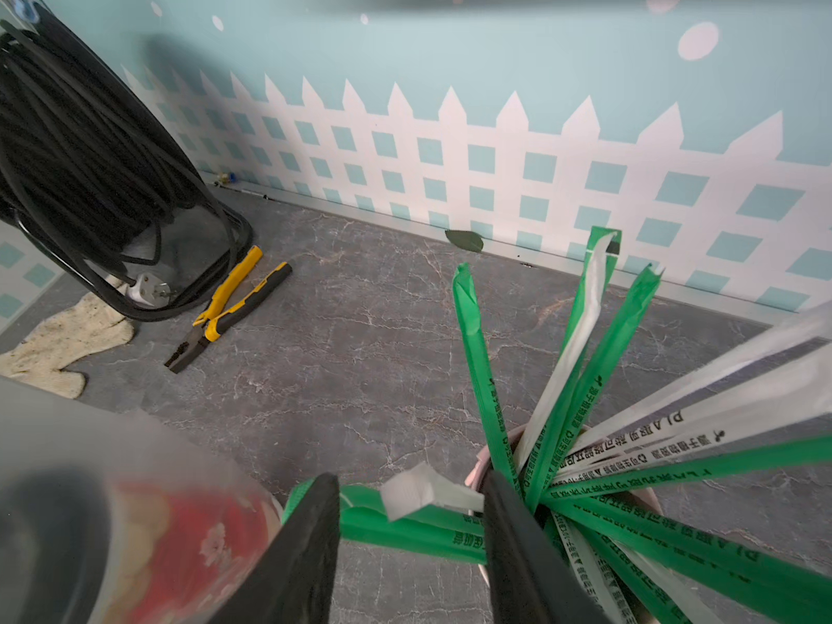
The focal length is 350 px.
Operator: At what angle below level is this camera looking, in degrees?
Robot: 57 deg
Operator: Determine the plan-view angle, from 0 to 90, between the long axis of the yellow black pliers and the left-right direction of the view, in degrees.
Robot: 39 deg
